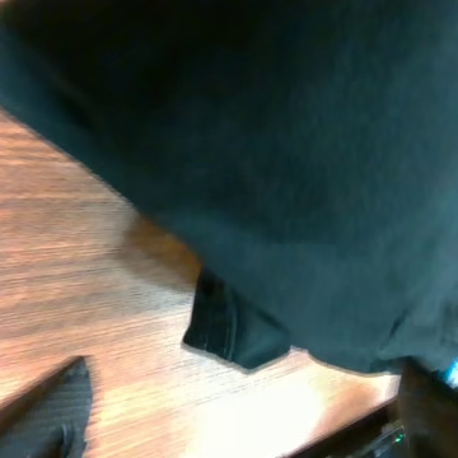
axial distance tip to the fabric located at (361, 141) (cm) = 3.0
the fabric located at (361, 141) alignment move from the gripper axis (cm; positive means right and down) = [2.9, -4.7]
